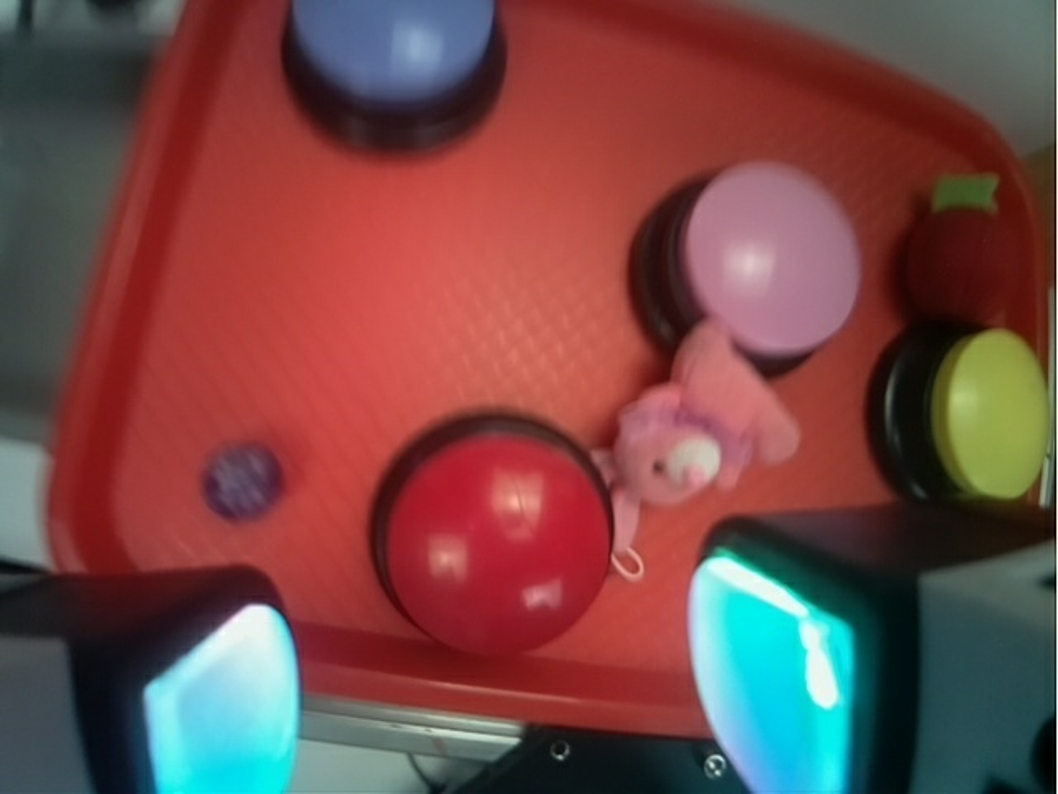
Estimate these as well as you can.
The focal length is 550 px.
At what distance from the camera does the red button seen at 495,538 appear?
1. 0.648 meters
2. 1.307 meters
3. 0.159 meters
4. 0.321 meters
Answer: 3.
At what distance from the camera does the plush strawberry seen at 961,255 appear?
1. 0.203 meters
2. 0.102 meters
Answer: 1.
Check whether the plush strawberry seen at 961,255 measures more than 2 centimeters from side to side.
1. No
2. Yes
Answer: 2.
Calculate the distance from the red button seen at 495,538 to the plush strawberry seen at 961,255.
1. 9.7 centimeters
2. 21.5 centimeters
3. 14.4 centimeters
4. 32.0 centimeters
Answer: 2.
